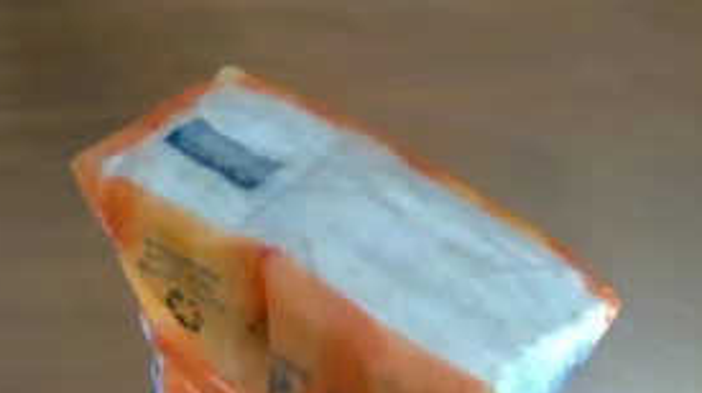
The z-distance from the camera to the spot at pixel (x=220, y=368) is 85 millimetres.
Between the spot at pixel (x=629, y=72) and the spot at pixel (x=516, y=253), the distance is 139 millimetres.
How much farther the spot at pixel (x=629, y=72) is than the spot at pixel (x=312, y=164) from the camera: 116 millimetres.
